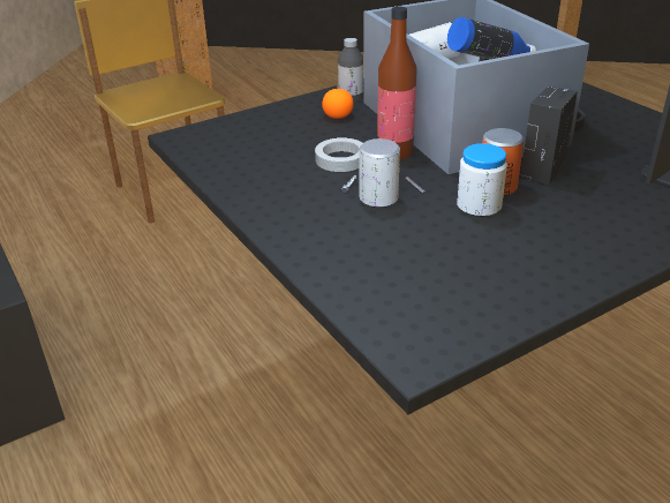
Query: How far from the camera would you say the jar at [482, 179] is?
Result: 1.3 metres
Query: distance from camera to the bottle at [397, 88]?
Result: 1.4 metres
Query: Give the depth of pixel [439, 165] relative to the camera.
Result: 1.5 metres
